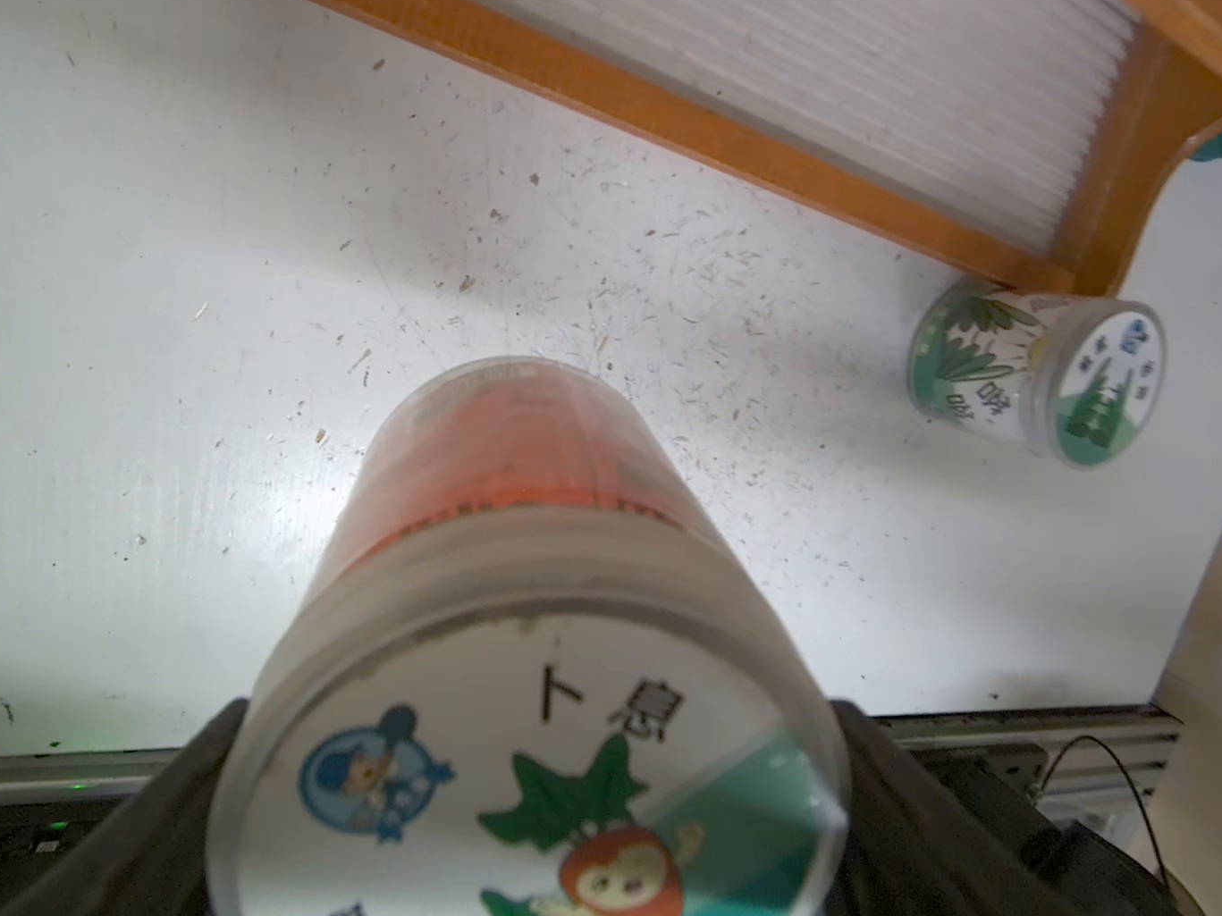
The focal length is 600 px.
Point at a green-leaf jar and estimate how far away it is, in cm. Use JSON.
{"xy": [1040, 379], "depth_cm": 30.0}
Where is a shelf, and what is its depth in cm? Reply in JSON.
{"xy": [614, 88], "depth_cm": 26.7}
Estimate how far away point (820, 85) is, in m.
0.310
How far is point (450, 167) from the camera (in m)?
0.266
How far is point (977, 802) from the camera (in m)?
0.435
